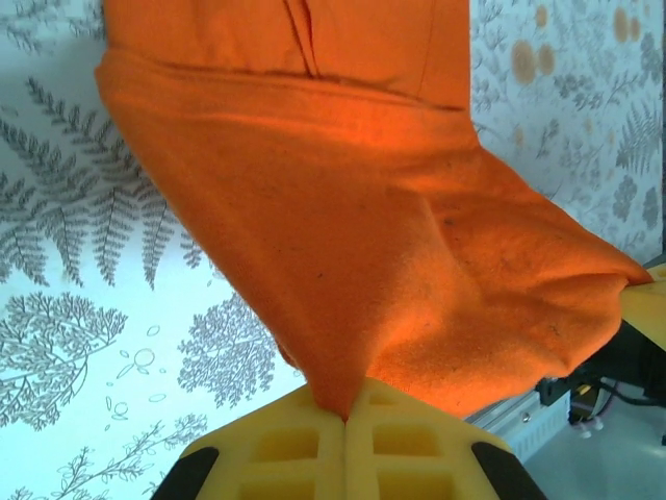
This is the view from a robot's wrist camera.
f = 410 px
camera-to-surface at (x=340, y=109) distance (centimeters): 24.0
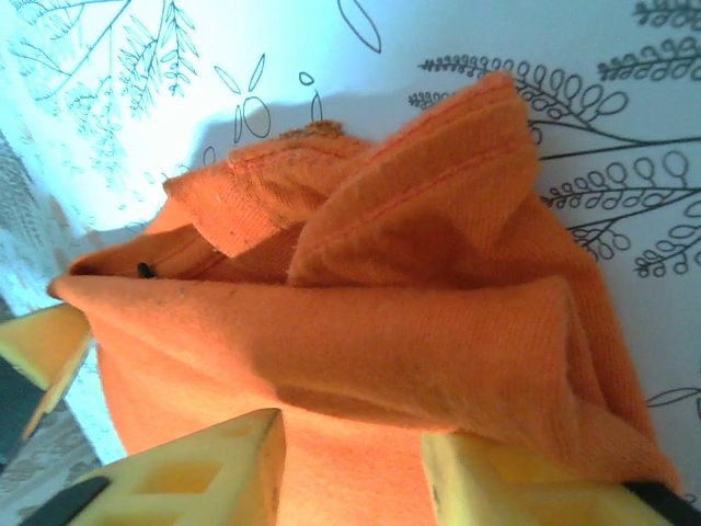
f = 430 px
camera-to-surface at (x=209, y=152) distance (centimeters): 11.3
